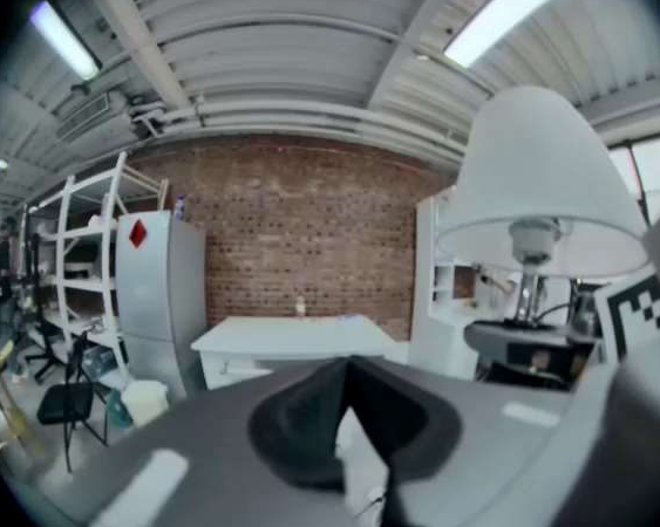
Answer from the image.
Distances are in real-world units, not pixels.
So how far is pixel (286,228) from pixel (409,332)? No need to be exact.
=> 1.7 m
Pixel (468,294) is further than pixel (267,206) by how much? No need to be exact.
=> 0.3 m
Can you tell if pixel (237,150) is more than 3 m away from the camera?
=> no
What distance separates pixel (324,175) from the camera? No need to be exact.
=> 1.6 m
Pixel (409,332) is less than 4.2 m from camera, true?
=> yes
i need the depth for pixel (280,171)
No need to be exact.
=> 1.6 m
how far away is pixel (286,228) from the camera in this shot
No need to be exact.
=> 1.6 m
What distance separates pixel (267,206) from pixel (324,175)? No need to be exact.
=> 0.6 m
